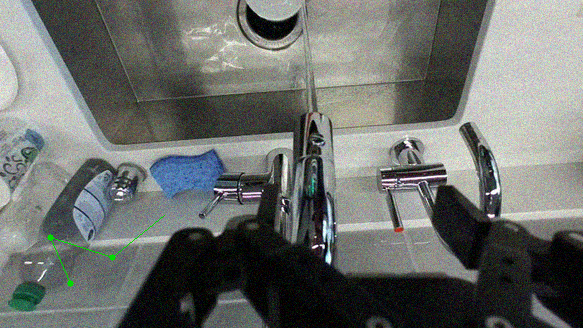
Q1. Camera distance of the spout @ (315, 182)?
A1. 20.2 cm

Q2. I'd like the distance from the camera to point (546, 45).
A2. 44.2 cm

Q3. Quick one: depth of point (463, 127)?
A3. 35.1 cm

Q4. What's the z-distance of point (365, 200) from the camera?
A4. 54.3 cm

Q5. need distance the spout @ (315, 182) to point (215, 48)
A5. 49.6 cm

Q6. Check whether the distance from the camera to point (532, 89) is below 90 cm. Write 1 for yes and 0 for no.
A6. 1

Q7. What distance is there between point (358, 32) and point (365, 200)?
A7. 30.2 cm

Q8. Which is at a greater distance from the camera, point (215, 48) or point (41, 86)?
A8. Point (215, 48)

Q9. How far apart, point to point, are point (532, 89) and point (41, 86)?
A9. 69.2 cm

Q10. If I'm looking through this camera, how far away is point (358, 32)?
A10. 60.3 cm

